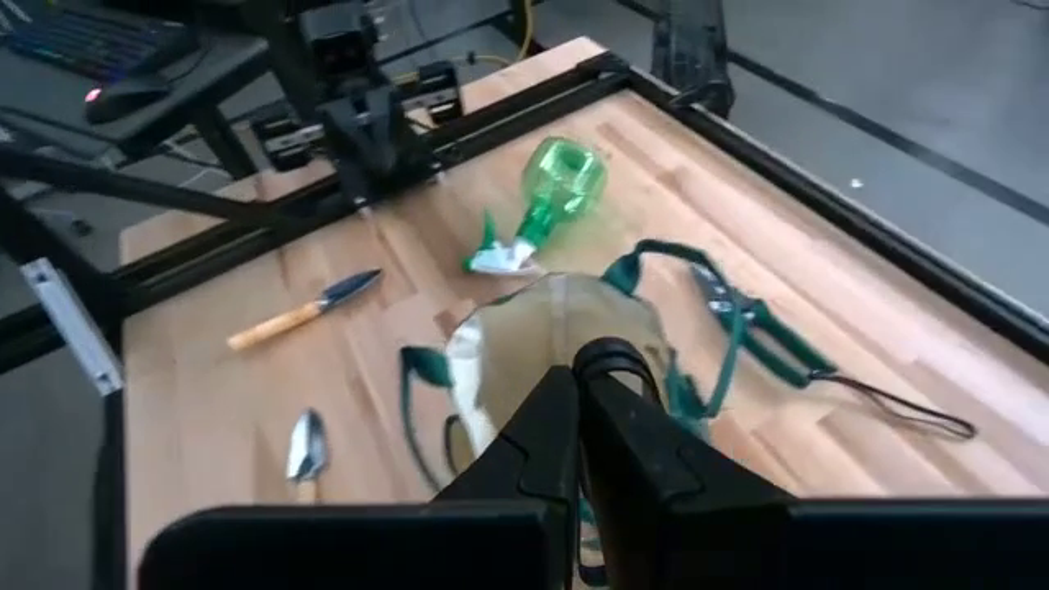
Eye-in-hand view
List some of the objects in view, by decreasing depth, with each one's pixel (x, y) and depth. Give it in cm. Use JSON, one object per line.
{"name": "black keyboard", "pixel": [105, 46], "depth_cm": 94.7}
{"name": "black computer mouse", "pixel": [113, 102], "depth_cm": 82.0}
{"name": "green spray bottle", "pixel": [563, 179], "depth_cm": 57.6}

